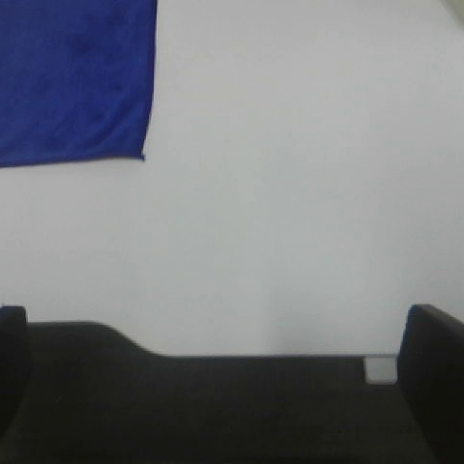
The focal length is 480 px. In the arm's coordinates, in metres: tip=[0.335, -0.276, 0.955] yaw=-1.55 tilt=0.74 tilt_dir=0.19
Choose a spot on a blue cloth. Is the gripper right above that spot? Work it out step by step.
Blue cloth: at (15, 82)
Spot straight below the gripper: (256, 377)
Gap right in the picture ≈ -0.189 m
Gap up in the picture ≈ 0.232 m
Picture right, in the arm's axes = (cos(yaw), sin(yaw)) = (cos(-1.55), sin(-1.55)) = (0.021, -1.000)
Picture up, in the arm's axes = (-sin(yaw), cos(yaw)) = (1.000, 0.021)
Move = gap right × picture right + gap up × picture up = -0.189 × (0.021, -1.000) + 0.232 × (1.000, 0.021) = (0.228, 0.194) m
Goal = tip + move = (0.335, -0.276) + (0.228, 0.194) = (0.563, -0.082) m
Length of the move = √(0.228² + 0.194²) = 0.299 m
Lined up (within 0.02 m)? 0.299 ≥ 0.02, so no
